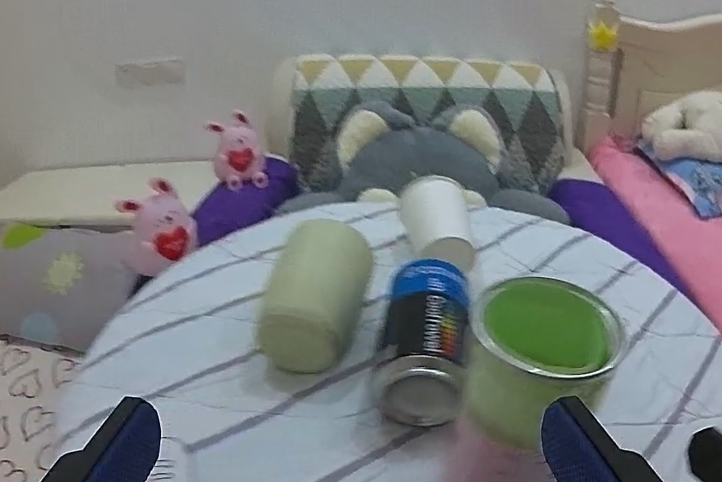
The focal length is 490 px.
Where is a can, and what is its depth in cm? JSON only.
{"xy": [417, 380], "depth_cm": 27.1}
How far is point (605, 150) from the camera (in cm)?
114.4
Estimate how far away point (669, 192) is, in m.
0.939
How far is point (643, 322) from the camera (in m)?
0.366
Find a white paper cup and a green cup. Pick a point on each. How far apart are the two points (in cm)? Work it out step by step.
White paper cup: pixel (434, 206), depth: about 44.0 cm
Green cup: pixel (547, 341), depth: about 19.9 cm
Difference across the image: about 8.7 cm
Depth difference = 44.0 - 19.9 = 24.1 cm
Total distance = sqrt(difference across the image^2 + depth difference^2) = sqrt(8.7^2 + 24.1^2) = 25.6 cm
